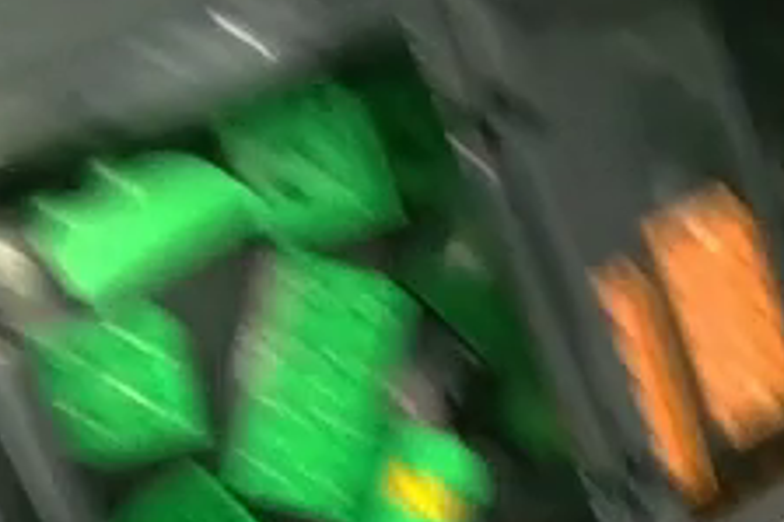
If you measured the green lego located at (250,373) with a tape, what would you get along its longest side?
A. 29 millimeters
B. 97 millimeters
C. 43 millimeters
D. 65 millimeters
D. 65 millimeters
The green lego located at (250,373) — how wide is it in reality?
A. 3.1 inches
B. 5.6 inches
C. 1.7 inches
C. 1.7 inches
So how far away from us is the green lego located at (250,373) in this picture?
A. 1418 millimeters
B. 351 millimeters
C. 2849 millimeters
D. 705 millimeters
B. 351 millimeters
